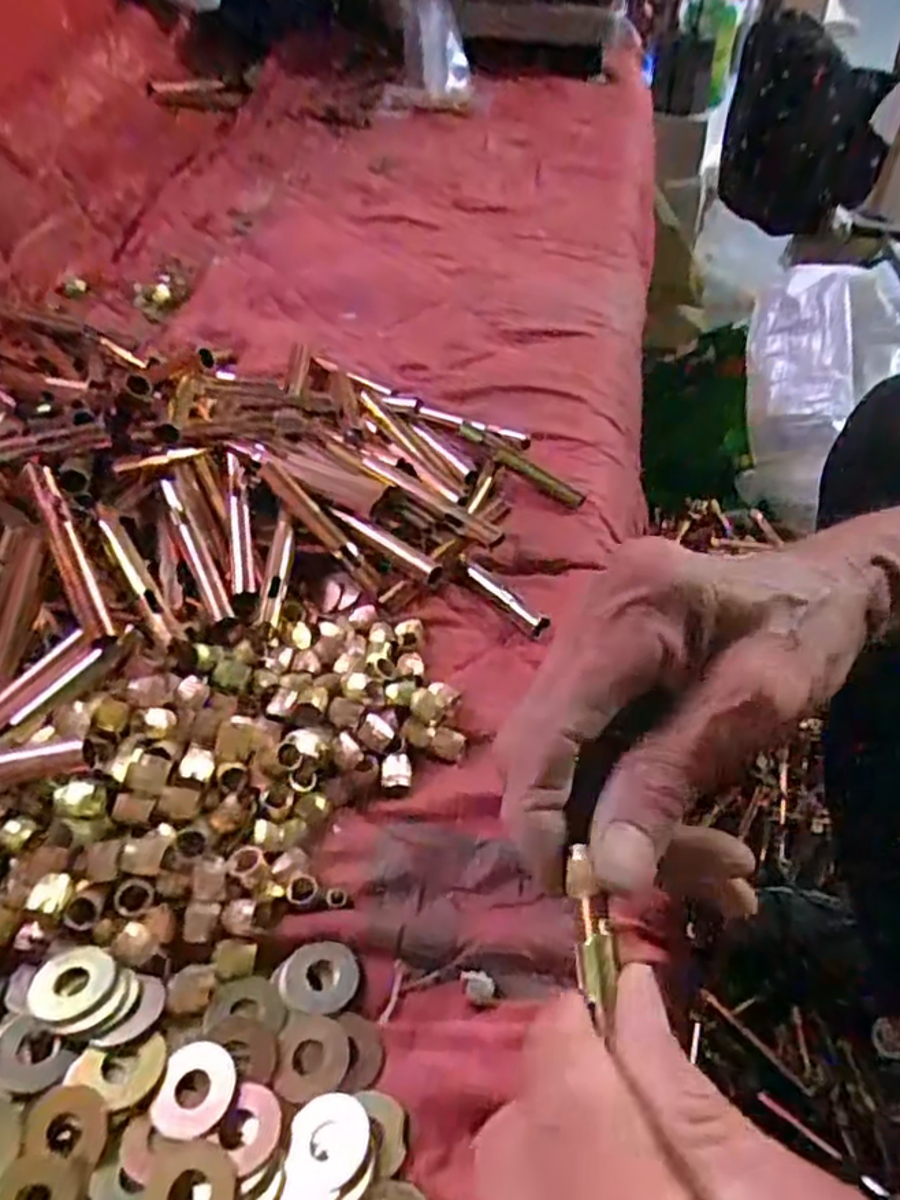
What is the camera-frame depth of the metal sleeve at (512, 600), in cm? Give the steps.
Opposite edges: (464, 568), (544, 632)
Real size across the line of sight ≈ 5.0 cm
Size in the image = √((544 - 464)² + (632 - 568)²) = 102 px
Focal length ≈ 810 px
Distance = focal length × real size / size in the image = 810 × 5.0 / 102 = 39.7 cm
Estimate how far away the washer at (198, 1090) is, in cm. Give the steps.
Opposite edges: (193, 1042), (192, 1140)
Real size across the line of sight ≈ 2.9 cm
Size in the image = √((193 - 192)² + (1140 - 1042)²) = 98 px
Distance = focal length × real size / size in the image = 810 × 2.9 / 98 = 24.0 cm
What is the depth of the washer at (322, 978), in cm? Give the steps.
Opposite edges: (272, 978), (361, 978)
Real size across the line of sight ≈ 3.0 cm
Size in the image = 361 - 272 = 89 px
Distance = focal length × real size / size in the image = 810 × 3.0 / 89 = 27.3 cm
